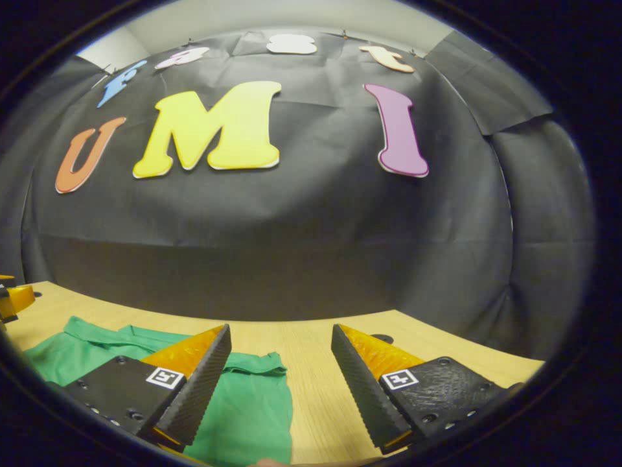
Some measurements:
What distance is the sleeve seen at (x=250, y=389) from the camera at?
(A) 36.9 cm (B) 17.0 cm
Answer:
B
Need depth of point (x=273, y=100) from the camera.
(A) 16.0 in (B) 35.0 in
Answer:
A
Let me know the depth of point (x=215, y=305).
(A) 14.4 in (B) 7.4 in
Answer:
A
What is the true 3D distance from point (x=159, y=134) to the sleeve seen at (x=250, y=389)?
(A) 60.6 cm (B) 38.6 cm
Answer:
A
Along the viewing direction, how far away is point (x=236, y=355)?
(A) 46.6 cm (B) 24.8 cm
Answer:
B
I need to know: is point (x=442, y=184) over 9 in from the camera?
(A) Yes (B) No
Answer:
A
